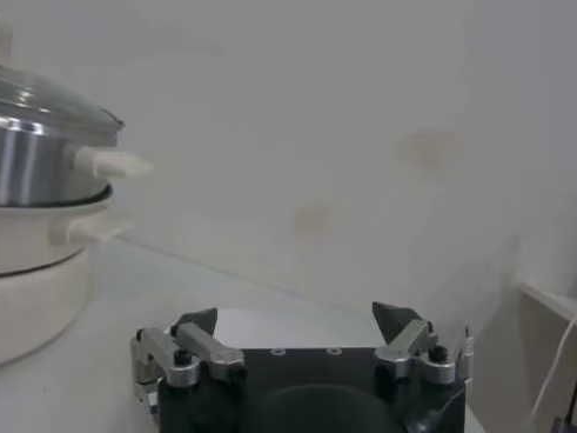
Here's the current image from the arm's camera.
Between the spot at (51,142) and the spot at (247,221), the one more in the foreground is the spot at (51,142).
The real-world distance between the spot at (455,239) and the spot at (108,332) is approximately 55.9 cm.
The estimated depth of the spot at (108,332) from the camera is 41.2 cm.
The spot at (363,273) appears at a camera distance of 68.7 cm.
